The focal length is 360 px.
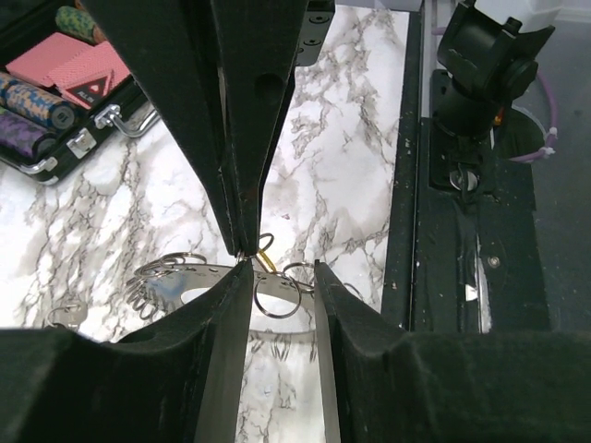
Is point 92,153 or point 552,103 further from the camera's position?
point 552,103

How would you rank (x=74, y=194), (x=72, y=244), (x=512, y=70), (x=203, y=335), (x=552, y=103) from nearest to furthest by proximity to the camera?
1. (x=203, y=335)
2. (x=512, y=70)
3. (x=72, y=244)
4. (x=74, y=194)
5. (x=552, y=103)

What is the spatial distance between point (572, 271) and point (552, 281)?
0.025 metres

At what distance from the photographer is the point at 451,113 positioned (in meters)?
0.414

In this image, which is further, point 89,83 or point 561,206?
point 89,83

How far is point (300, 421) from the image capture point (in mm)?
290

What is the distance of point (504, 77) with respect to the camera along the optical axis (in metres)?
0.333

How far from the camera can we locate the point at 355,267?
35.7 cm

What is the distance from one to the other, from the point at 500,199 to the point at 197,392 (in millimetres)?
406

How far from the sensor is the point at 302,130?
448 mm

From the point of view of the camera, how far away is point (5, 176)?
16.29 inches

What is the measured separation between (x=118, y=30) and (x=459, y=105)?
39.7 centimetres

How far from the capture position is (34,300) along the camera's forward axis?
340 mm

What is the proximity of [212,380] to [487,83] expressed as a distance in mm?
362

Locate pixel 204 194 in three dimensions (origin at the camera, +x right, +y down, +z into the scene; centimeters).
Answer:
(-10.4, -3.5, 40.1)

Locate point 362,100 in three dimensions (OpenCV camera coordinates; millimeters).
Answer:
(85, -166, 475)

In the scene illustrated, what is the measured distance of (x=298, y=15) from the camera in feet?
0.253
